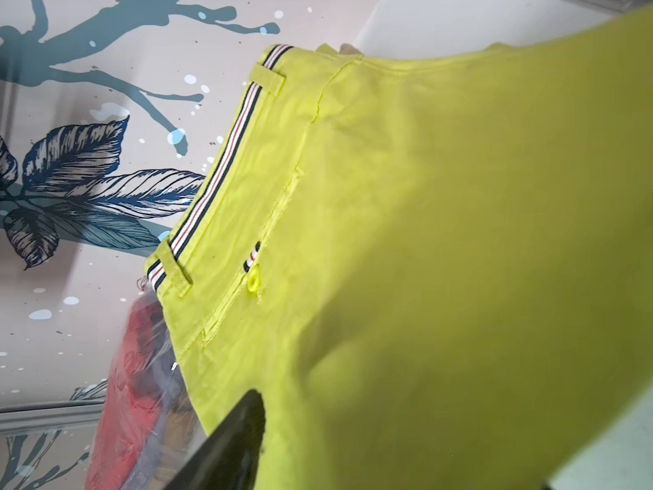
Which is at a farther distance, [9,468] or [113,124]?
[9,468]

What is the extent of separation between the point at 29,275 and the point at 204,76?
465mm

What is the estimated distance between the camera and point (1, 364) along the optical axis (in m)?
0.695

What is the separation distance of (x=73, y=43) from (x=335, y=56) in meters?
0.357

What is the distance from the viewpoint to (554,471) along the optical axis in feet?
0.441

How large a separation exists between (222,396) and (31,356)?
76.3cm

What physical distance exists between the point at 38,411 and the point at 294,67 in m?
1.023

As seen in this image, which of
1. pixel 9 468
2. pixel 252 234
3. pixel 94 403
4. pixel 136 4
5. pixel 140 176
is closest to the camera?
pixel 252 234

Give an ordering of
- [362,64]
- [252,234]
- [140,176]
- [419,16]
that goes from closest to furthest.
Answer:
[362,64] → [252,234] → [419,16] → [140,176]

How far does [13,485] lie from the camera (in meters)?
0.741

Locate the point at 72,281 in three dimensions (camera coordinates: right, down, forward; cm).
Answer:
(-47.5, 6.3, 60.9)

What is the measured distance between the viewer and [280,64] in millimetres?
245

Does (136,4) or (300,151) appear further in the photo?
(136,4)

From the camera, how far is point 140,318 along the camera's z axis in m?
0.562

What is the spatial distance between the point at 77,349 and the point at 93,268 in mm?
253

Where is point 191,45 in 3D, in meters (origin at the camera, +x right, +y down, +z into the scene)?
(-0.177, -0.248, 0.403)

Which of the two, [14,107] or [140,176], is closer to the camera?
[14,107]

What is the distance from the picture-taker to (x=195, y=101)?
450 mm

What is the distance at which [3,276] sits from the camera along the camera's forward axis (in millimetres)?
561

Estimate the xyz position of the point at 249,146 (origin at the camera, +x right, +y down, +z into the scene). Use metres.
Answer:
(-0.061, -0.076, 0.246)

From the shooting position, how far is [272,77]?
0.244 m

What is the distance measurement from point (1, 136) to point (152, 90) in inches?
7.65

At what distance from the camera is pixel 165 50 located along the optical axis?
1.318 ft
